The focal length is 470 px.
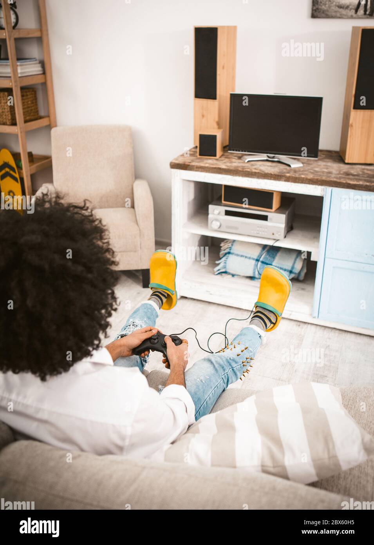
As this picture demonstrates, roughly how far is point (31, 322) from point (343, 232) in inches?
68.1

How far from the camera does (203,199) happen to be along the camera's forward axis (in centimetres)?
292

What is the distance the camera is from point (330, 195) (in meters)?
2.17

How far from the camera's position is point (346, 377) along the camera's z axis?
2.09 metres

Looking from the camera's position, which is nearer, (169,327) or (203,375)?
(203,375)

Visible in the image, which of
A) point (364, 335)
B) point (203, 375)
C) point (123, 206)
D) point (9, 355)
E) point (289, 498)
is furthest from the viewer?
point (123, 206)

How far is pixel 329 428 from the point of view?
0.96 m

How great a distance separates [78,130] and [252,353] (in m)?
2.02

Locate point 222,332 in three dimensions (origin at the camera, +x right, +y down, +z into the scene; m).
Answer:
(0.18, 0.31, 2.41)

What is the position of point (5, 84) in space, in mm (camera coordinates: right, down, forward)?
(-1138, -1179, 2932)

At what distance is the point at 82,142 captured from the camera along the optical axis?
2.97 meters

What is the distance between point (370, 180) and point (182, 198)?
960 millimetres

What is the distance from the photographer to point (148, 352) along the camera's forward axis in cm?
155

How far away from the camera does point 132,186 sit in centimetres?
303

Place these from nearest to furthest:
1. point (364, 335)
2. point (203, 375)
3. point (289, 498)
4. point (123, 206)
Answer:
1. point (289, 498)
2. point (203, 375)
3. point (364, 335)
4. point (123, 206)

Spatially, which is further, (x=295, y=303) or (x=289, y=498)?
(x=295, y=303)

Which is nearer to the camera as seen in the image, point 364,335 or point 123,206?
point 364,335

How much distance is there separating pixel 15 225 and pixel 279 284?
1.27 m

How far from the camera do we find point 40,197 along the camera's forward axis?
1.12 m

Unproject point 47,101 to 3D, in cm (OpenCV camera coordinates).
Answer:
(-98, -120, 330)

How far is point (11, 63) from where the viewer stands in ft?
9.43

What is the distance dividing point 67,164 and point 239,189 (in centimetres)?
118

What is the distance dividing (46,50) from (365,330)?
268 cm
